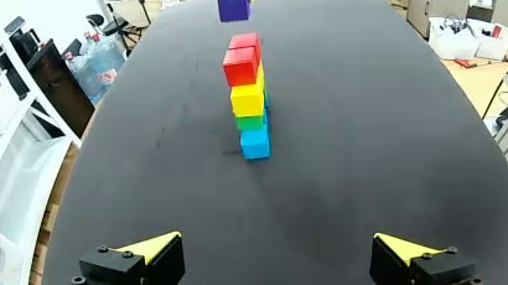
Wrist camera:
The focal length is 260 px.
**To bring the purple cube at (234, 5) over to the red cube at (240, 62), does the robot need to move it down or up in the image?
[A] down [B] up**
[A]

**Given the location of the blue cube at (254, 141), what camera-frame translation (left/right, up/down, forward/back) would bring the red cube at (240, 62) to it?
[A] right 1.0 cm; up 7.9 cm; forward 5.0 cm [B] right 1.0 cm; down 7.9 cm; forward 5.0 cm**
[B]

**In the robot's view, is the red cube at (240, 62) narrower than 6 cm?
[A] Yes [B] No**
[A]

